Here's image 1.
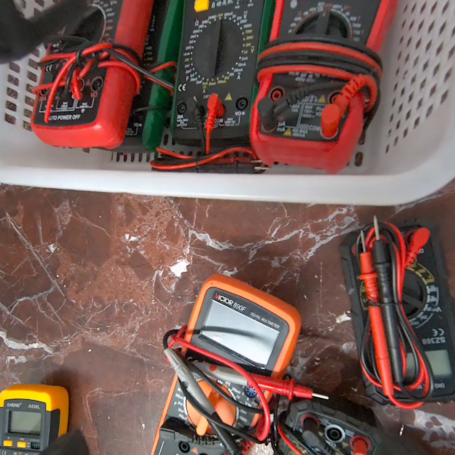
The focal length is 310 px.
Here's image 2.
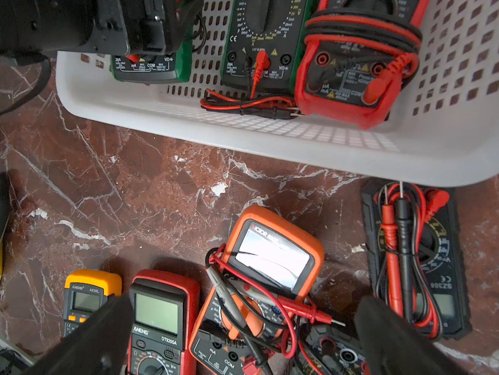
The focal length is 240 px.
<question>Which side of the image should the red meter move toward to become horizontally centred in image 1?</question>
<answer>Left</answer>
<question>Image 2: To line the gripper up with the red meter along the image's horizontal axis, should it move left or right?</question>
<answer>Left</answer>
